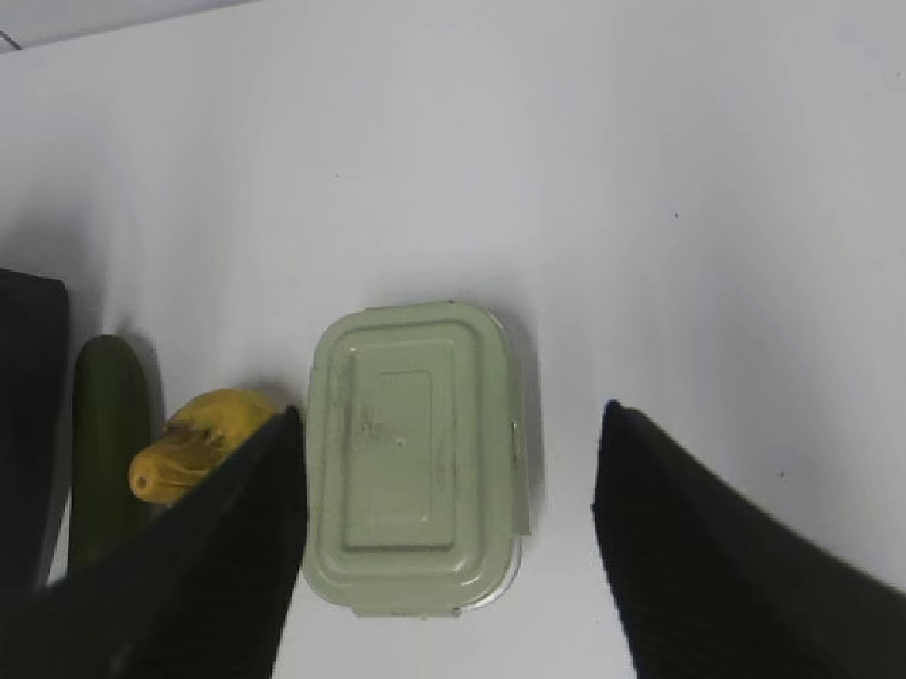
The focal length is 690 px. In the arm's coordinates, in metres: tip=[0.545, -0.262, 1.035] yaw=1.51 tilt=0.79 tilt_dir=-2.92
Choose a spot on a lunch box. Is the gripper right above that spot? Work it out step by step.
Lunch box: pixel (415, 457)
Where the gripper would land: (574, 514)
Gap right in the image ≈ -0.067 m
Gap up in the image ≈ 0.024 m
Image right, in the arm's axes = (cos(yaw), sin(yaw)) = (cos(1.51), sin(1.51)) = (0.061, 0.998)
Image up, in the arm's axes = (-sin(yaw), cos(yaw)) = (-0.998, 0.061)
Move = gap right · image right + gap up · image up = -0.067 · (0.061, 0.998) + 0.024 · (-0.998, 0.061) = (-0.028, -0.065) m
Target = tip + move = (0.545, -0.262) + (-0.028, -0.065) = (0.517, -0.327) m
Distance to move = √((-0.028)² + (-0.065)²) = 0.071 m
Lined up (within 0.02 m)? 0.071 ≥ 0.02, so no
